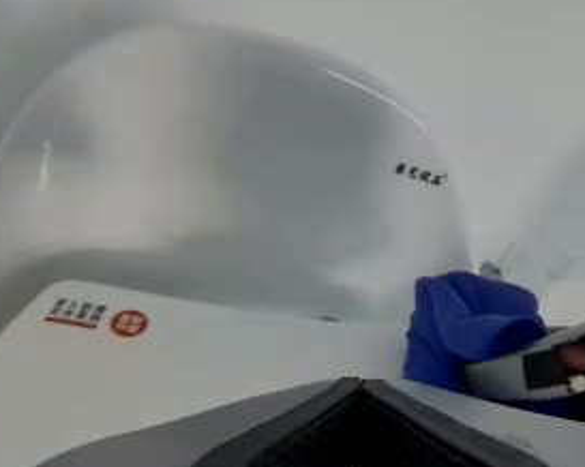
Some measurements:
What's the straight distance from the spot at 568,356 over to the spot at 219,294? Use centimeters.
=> Somewhere around 24 cm.
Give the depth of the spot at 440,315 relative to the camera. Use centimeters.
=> Approximately 19 cm.
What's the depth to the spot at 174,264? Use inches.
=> The spot at 174,264 sits about 10 in away.
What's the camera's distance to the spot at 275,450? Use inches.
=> Maybe 3 in.
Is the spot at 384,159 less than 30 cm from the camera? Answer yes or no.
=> yes
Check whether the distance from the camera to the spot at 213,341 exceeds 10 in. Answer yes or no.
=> no
